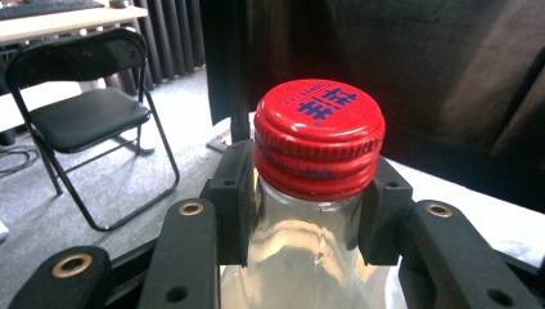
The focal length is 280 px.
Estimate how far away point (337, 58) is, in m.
1.268
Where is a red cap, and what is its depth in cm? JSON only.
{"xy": [319, 120], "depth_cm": 7.1}
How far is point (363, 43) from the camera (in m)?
1.173
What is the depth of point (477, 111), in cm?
106.9
